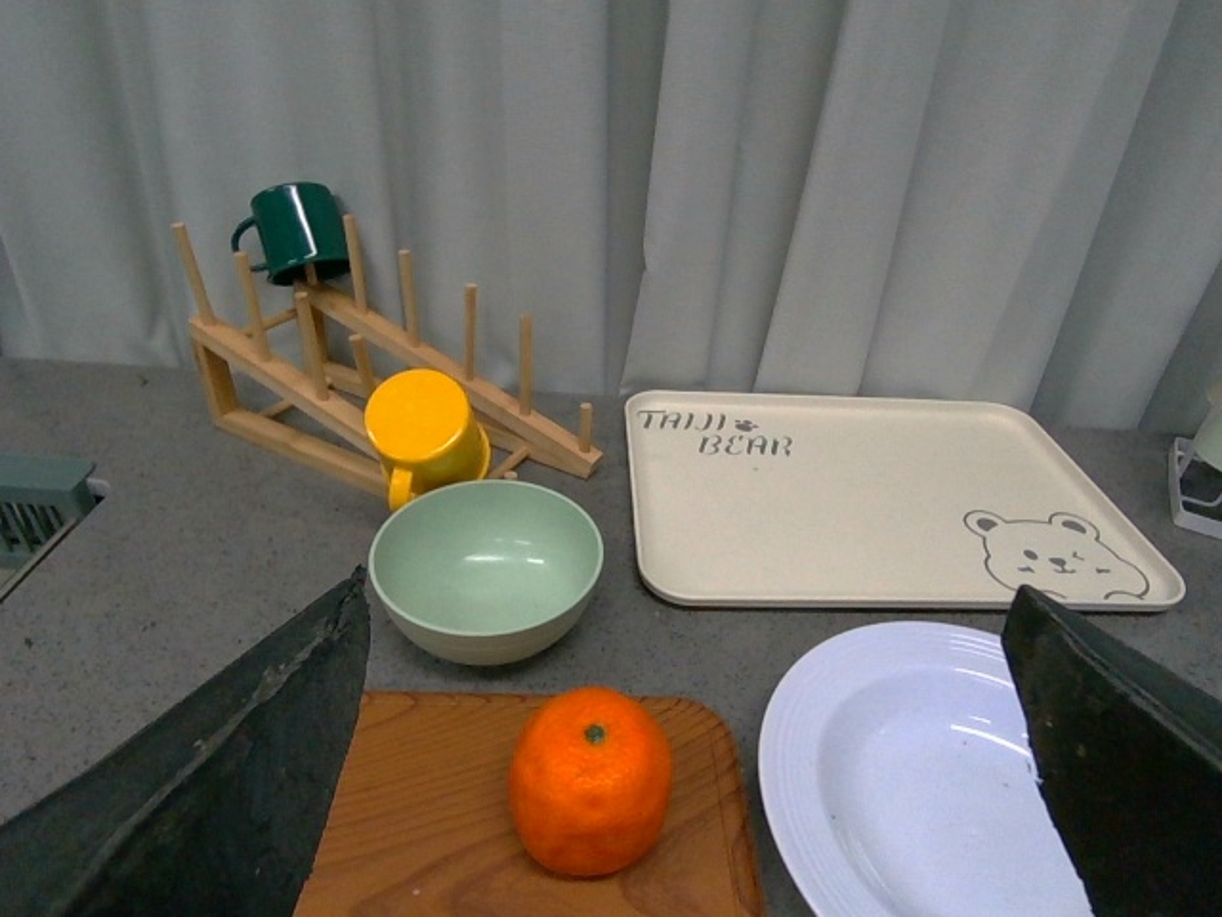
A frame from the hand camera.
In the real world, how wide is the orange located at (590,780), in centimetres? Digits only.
6.8
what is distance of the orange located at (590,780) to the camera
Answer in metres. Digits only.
0.304
